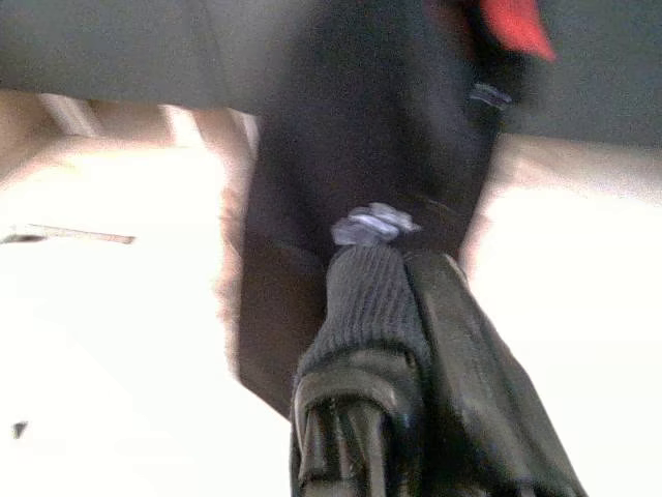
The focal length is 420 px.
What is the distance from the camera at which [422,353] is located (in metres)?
0.06

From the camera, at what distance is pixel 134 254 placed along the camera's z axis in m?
0.91

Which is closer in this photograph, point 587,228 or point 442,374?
point 442,374

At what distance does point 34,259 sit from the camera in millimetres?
911

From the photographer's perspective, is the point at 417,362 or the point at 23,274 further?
the point at 23,274

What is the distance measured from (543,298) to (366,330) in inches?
33.57

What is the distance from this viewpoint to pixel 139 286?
86.3 centimetres

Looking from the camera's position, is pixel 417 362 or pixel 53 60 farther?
pixel 53 60

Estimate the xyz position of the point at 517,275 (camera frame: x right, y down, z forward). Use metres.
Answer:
(0.373, 0.066, 0.834)

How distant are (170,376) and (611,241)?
919 mm

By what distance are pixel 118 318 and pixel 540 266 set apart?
2.799 ft

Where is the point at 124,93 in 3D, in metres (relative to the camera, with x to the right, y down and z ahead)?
(-0.468, -0.338, 0.939)

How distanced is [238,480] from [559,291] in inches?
26.44

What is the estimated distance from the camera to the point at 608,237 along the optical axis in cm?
87.3

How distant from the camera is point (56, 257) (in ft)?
2.99

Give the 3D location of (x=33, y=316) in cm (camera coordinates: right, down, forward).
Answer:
(-59.9, 14.7, 83.3)

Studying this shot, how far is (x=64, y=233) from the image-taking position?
936 millimetres

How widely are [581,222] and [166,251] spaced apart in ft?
2.98

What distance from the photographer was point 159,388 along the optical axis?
2.431 ft

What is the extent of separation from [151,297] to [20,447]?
0.32 meters

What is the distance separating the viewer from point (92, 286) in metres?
0.87
